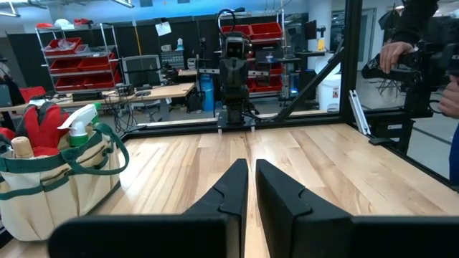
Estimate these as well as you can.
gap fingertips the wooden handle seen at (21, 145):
36.1 centimetres
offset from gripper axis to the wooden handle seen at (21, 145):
29.8 centimetres to the left / 7.1 centimetres down
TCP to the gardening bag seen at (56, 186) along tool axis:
18.0 centimetres
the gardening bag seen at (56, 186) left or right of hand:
Left
